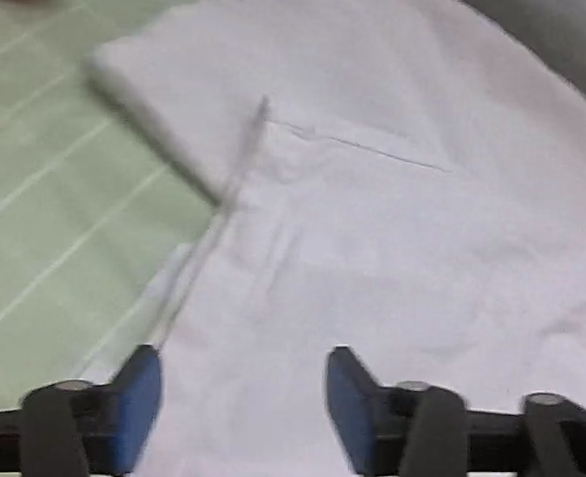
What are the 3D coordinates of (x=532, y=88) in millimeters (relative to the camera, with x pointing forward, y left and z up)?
(451, -194, 117)

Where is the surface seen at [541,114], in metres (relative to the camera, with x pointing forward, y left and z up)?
(0.442, -0.196, 0.094)

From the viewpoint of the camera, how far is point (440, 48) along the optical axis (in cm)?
43.4

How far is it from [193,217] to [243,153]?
0.164 feet

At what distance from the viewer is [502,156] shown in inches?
15.46

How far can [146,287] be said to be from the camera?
0.25 m

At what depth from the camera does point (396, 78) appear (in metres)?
0.39

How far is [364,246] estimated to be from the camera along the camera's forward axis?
306 mm

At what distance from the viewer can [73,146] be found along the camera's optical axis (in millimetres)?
269

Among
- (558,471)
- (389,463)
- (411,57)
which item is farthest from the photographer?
(411,57)

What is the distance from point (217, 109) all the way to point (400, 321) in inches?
5.64

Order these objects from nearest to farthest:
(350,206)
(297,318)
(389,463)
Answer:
(389,463) < (297,318) < (350,206)

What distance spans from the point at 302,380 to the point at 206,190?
0.325ft

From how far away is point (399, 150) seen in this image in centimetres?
35.2

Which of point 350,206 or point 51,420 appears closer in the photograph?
point 51,420

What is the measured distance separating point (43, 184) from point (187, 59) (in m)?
0.12

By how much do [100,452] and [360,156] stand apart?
267mm

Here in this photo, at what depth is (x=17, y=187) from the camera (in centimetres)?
24.8

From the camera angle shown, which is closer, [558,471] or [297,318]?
[558,471]

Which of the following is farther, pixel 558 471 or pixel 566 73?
pixel 566 73

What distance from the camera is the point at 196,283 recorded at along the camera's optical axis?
0.26m

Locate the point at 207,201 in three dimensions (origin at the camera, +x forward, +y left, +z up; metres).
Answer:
(0.282, 0.040, 0.017)

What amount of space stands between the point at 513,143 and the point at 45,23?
0.32 m
